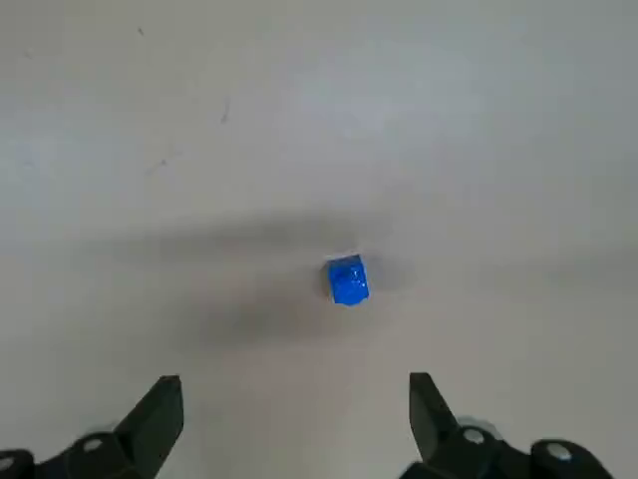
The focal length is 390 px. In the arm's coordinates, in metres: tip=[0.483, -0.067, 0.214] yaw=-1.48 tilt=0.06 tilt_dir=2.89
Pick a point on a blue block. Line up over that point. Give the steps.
Blue block: at (346, 271)
Where the gripper would land: (316, 261)
Offset right in the image ~ 0.027 m
Offset up in the image ~ -0.003 m
Image right, in the arm's axes = (cos(yaw), sin(yaw)) = (cos(-1.48), sin(-1.48)) = (0.091, -0.996)
Image up, in the arm's axes = (-sin(yaw), cos(yaw)) = (0.996, 0.091)
Move = offset right * image right + offset up * image up = 0.027 * (0.091, -0.996) + (-0.003) * (0.996, 0.091) = (-0.001, -0.027) m
Goal = tip + move = (0.483, -0.067) + (-0.001, -0.027) = (0.482, -0.094) m
Distance to move = sqrt((-0.001)**2 + (-0.027)**2) = 0.027 m
Lined up before moving (within 0.02 m)? 0.027 >= 0.02, so no
